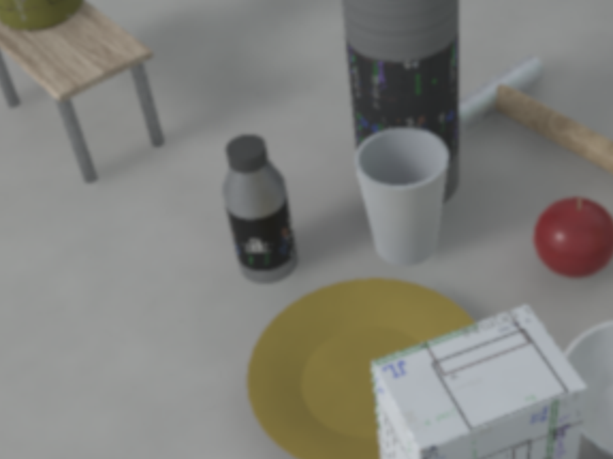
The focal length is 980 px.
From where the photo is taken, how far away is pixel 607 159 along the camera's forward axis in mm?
825

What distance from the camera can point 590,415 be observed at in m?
0.661

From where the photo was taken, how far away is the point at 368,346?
729mm

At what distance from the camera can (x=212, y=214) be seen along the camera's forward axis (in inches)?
33.81

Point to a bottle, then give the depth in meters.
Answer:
(259, 212), 0.738 meters

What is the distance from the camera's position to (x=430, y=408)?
0.488 metres

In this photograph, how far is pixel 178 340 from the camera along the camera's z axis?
76.0 cm

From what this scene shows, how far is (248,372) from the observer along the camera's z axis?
70.7 cm
